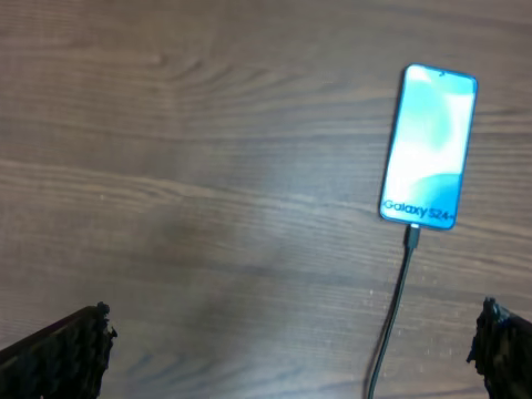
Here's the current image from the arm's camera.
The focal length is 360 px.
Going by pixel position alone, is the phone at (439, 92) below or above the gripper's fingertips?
above
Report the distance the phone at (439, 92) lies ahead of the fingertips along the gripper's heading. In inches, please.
11.7
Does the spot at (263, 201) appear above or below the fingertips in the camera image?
above
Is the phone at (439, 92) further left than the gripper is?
no
